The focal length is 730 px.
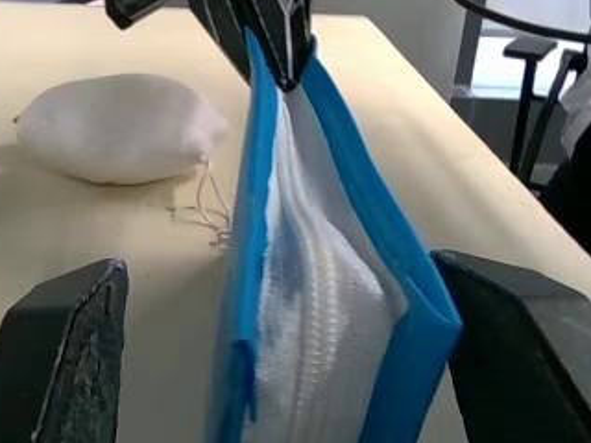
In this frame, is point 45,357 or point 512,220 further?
point 512,220

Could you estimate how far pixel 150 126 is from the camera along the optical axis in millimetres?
302

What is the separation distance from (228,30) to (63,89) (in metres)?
0.129

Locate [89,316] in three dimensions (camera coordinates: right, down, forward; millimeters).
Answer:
(-22, 10, 77)

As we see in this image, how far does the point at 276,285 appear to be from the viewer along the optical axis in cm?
9.5

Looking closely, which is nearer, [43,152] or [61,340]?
[61,340]

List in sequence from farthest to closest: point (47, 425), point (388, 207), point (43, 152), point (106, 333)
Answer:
point (43, 152) → point (388, 207) → point (106, 333) → point (47, 425)

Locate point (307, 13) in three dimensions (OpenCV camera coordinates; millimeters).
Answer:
(3, -59, 208)

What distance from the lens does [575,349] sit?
0.072 m

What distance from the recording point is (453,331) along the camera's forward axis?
84 millimetres

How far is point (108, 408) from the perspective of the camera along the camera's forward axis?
0.269 ft

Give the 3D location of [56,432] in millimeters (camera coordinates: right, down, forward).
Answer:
(-21, 19, 62)

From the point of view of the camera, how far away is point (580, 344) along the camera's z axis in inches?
2.86

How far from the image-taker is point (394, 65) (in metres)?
0.532

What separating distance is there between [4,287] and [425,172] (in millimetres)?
203

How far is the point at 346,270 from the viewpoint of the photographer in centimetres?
9.5

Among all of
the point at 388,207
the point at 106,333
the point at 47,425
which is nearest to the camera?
the point at 47,425

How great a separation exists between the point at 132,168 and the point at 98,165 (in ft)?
0.045

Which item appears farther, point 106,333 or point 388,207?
point 388,207

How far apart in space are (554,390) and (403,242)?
35mm

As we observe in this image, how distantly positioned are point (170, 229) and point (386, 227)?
17.9 cm

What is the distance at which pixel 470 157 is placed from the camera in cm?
37.4
